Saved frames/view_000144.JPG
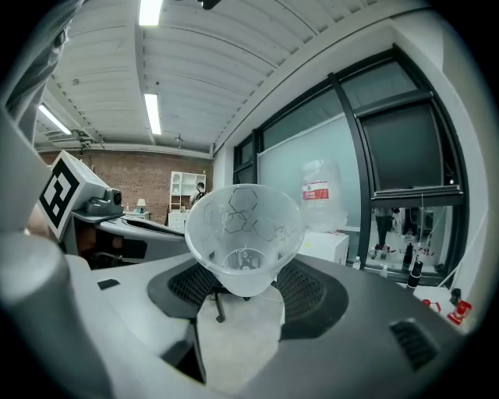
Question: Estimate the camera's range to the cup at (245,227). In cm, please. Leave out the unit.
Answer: 11.1

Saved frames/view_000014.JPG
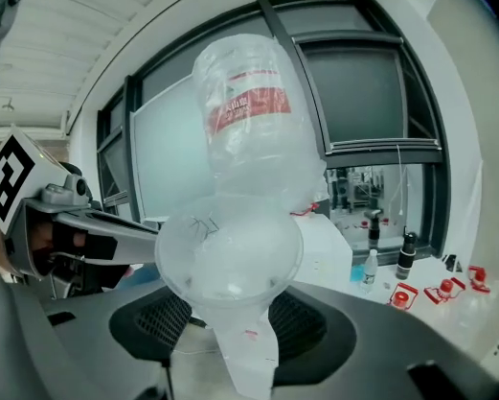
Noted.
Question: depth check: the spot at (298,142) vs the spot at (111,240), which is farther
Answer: spot at (298,142)

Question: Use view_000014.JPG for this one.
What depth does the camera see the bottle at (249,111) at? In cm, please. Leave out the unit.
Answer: 24.5

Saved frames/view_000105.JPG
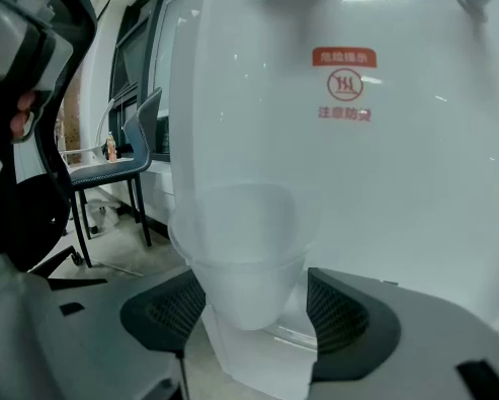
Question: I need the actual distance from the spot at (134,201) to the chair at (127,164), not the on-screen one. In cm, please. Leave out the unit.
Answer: 36.5

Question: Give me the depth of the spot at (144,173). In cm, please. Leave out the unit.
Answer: 77.3

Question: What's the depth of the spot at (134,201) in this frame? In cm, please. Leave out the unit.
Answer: 93.0

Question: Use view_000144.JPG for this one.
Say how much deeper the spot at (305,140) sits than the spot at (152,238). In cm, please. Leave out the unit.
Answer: 129.1

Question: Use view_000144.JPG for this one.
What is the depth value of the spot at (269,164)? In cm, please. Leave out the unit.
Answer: 200.7

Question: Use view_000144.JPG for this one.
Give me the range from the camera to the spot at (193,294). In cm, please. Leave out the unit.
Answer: 7.5

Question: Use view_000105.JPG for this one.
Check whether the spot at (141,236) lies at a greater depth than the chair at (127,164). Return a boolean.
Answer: true

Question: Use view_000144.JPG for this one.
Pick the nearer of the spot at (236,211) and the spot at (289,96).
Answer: spot at (236,211)

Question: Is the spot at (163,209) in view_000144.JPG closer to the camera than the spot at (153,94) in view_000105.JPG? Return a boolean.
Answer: false

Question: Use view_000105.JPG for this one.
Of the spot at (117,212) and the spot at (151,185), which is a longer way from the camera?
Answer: spot at (117,212)

